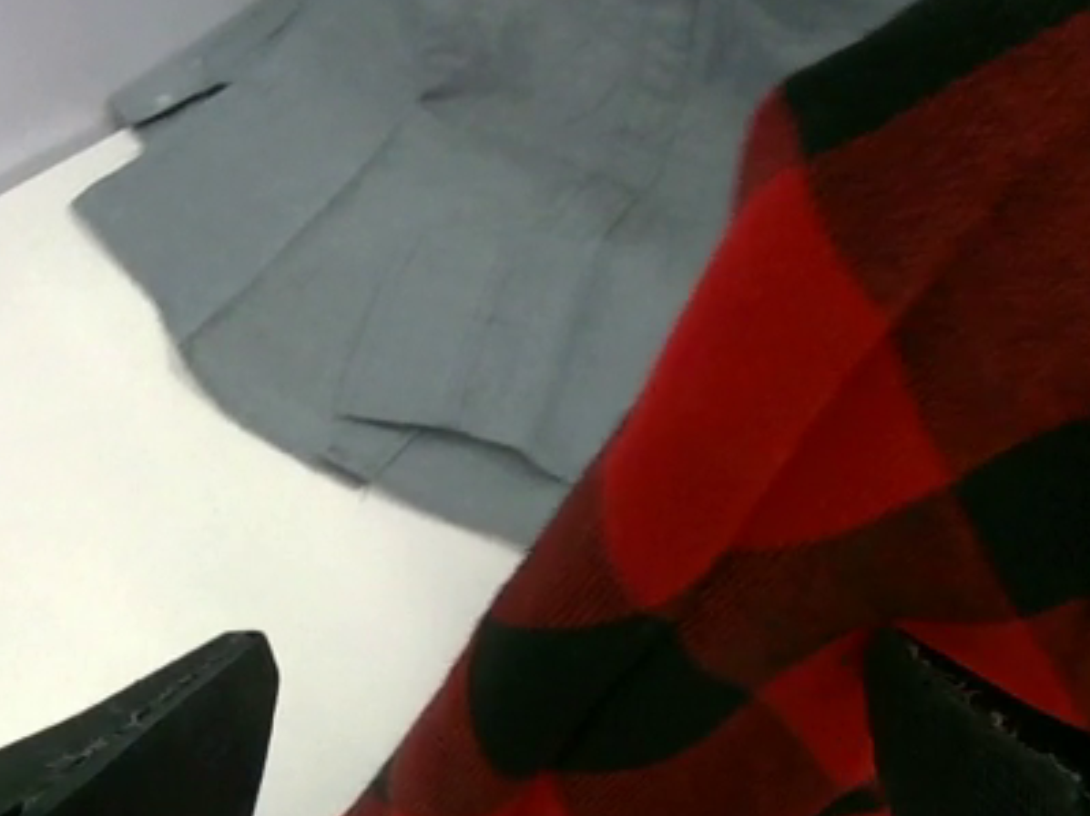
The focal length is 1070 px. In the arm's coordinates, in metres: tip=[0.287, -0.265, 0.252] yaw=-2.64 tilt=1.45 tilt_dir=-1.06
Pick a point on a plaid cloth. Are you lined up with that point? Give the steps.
Plaid cloth: pixel (1031, 380)
Spot straight below the gripper: (556, 657)
Error right in the image: about 0.046 m
Error up in the image: about -0.001 m
Image right, in the arm's axes = (cos(yaw), sin(yaw)) = (cos(-2.64), sin(-2.64)) = (-0.877, -0.481)
Image up, in the arm's axes = (-sin(yaw), cos(yaw)) = (0.481, -0.877)
Move = error right * image right + error up * image up = 0.046 * (-0.877, -0.481) + (-0.001) * (0.481, -0.877) = (-0.041, -0.021) m
New position = tip + move = (0.287, -0.265) + (-0.041, -0.021) = (0.246, -0.286) m
Length of the move = sqrt((-0.041)^2 + (-0.021)^2) = 0.046 m
Lined up (within 0.02 m)? 0.046 >= 0.02, so no
